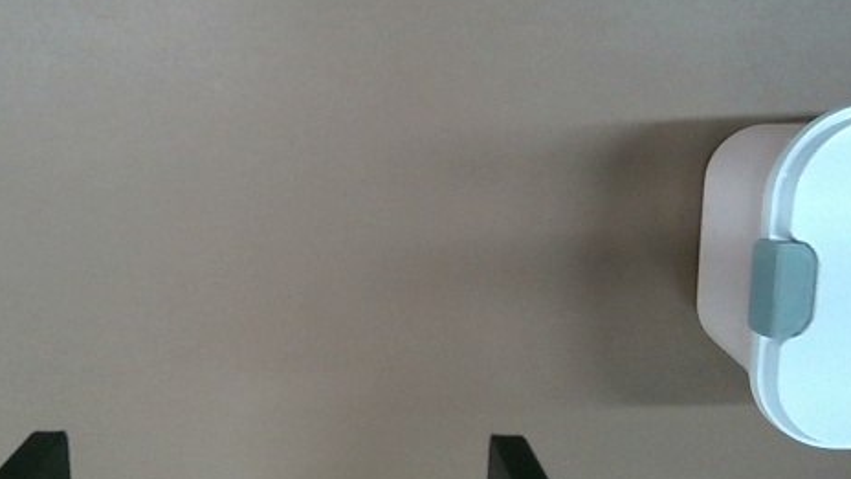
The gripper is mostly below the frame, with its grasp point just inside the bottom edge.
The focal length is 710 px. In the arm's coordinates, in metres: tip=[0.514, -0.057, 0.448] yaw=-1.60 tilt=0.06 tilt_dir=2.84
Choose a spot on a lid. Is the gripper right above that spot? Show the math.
Lid: pixel (828, 259)
Spot straight below the gripper: (320, 198)
Offset right in the image ~ 0.332 m
Offset up in the image ~ -0.023 m
Image right, in the arm's axes = (cos(yaw), sin(yaw)) = (cos(-1.60), sin(-1.60)) = (-0.029, -1.000)
Image up, in the arm's axes = (-sin(yaw), cos(yaw)) = (1.000, -0.029)
Move = offset right * image right + offset up * image up = 0.332 * (-0.029, -1.000) + (-0.023) * (1.000, -0.029) = (-0.033, -0.331) m
New position = tip + move = (0.514, -0.057) + (-0.033, -0.331) = (0.481, -0.388) m
Length of the move = sqrt((-0.033)**2 + (-0.331)**2) = 0.333 m
Lined up (within 0.02 m)? 0.333 >= 0.02, so no
